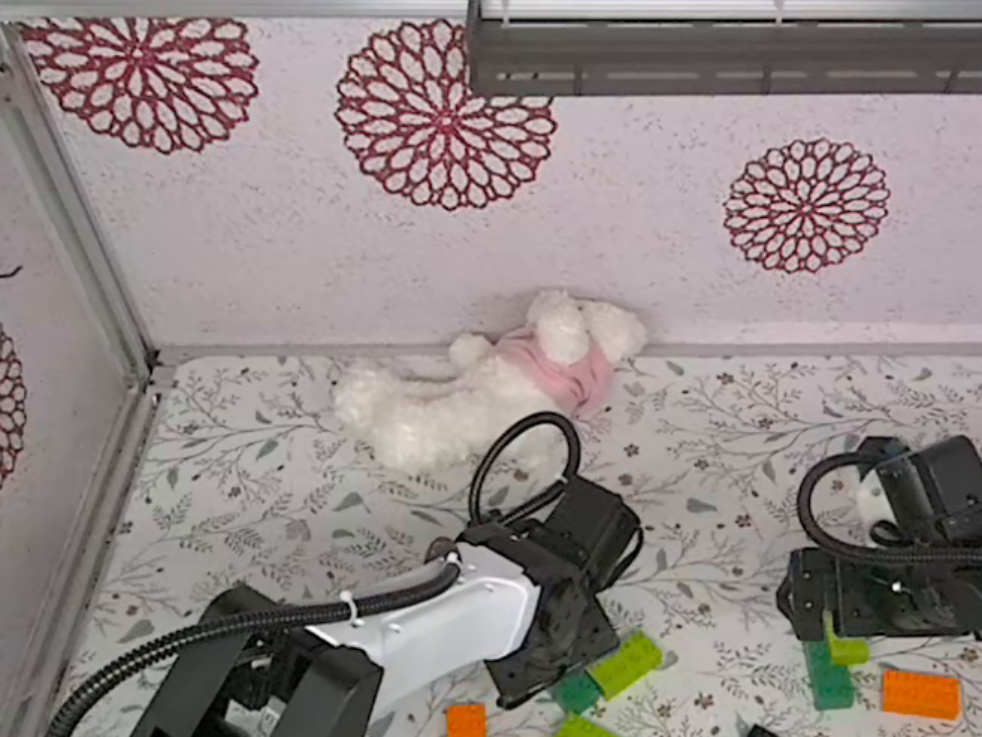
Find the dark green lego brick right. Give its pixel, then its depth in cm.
(833, 680), 96.7 cm
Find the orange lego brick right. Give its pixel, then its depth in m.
(908, 694), 0.959 m
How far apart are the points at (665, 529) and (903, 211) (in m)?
0.417
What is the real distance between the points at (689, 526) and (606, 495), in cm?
30.5
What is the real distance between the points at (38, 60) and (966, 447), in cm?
87.7
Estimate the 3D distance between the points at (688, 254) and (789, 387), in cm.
18.2
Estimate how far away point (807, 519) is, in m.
0.738
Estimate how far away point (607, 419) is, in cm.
118.4
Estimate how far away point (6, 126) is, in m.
1.016
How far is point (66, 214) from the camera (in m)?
1.098
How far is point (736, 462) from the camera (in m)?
1.148
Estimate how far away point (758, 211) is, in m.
1.150
